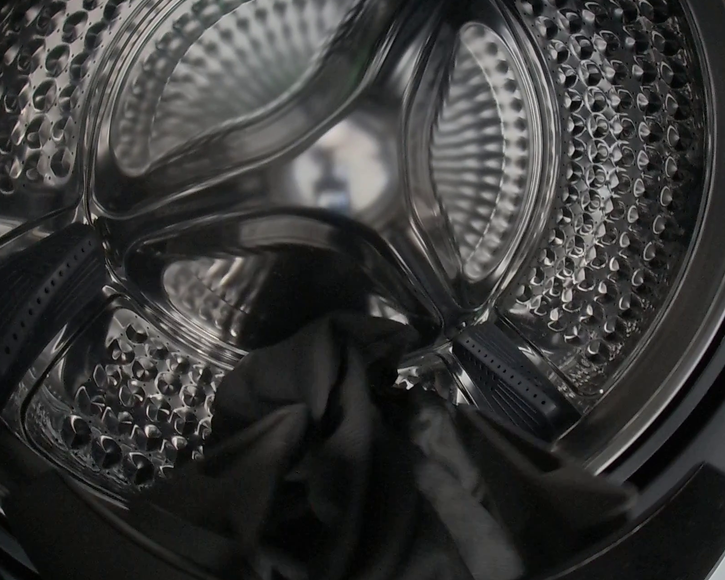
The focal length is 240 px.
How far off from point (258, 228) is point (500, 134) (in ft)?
0.87

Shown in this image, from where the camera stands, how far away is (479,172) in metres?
0.22

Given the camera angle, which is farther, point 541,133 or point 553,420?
point 541,133

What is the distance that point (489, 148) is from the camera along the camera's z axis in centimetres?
20.5

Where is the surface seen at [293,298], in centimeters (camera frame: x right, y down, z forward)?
(-7.0, 0.9, 23.5)

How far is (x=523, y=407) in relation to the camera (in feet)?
0.56

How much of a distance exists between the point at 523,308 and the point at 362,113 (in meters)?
0.27

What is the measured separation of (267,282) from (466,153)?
0.23 metres

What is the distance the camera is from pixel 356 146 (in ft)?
0.54

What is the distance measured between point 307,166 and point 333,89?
6.0 centimetres

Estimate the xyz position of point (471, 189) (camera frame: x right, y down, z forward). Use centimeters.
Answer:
(11.4, -10.6, 22.1)

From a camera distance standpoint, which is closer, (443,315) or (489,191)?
(489,191)

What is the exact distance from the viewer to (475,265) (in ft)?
0.89

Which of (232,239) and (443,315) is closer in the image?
(232,239)

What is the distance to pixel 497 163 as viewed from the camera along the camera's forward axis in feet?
0.71

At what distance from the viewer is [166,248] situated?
185mm

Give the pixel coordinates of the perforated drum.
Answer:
(611, 137)

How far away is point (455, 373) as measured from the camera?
0.27m
